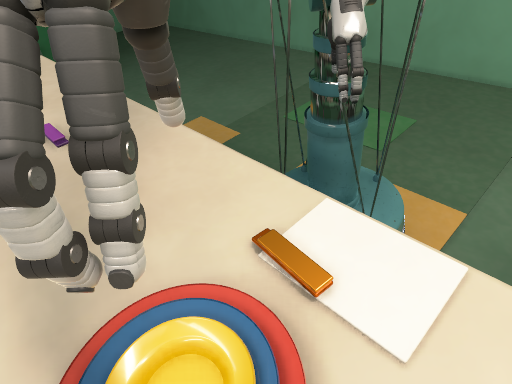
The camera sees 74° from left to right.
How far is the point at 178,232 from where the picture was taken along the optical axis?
36.8cm

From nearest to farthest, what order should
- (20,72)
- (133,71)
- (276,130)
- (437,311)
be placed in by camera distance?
(20,72) < (437,311) < (276,130) < (133,71)

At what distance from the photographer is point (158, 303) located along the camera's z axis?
279 millimetres

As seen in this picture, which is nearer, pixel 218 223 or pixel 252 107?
pixel 218 223

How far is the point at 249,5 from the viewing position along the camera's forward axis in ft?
11.03

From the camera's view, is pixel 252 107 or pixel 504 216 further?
pixel 252 107

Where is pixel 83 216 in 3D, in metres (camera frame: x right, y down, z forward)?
(-0.206, 0.029, 0.407)

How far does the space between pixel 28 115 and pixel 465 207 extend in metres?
1.59

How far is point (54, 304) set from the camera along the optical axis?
312 mm

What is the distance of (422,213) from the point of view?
1.38 metres

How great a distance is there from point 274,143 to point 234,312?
1.71 metres

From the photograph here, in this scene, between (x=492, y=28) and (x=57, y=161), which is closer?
(x=57, y=161)

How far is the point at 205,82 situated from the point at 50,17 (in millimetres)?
2864

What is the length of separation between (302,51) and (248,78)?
0.73 meters

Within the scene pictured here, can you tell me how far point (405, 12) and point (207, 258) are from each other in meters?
2.65

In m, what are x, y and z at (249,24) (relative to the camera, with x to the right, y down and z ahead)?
(-0.067, -1.717, 3.489)

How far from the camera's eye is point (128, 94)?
2773 mm

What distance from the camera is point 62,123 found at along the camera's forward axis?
622 mm

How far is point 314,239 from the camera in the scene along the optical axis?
1.099ft

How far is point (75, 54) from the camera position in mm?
93

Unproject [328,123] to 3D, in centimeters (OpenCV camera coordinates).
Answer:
(18.9, -17.9, 88.8)

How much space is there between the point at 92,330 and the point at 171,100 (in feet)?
0.69

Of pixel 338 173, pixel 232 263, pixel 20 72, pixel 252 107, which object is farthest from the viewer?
pixel 252 107
